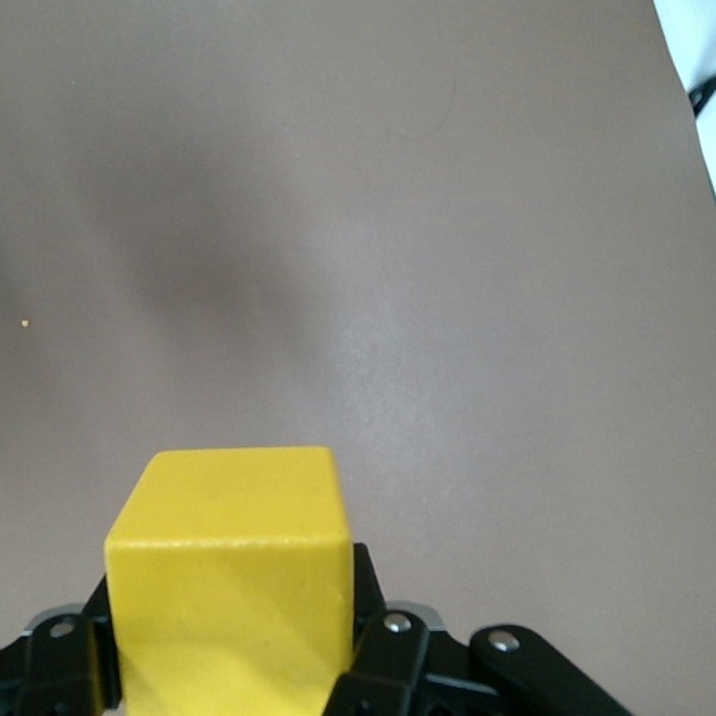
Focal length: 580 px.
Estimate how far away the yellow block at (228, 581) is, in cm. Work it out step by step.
Physical size ≈ 5.0 cm
Edge pixels: (108, 581), (351, 581)
Size in the image = 351 - 108 = 243 px
Distance from the camera = focal length · physical size / size in the image = 580 · 5.0 / 243 = 11.9 cm
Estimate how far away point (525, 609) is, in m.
0.418
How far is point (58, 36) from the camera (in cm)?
39.5
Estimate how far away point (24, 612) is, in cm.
43.8
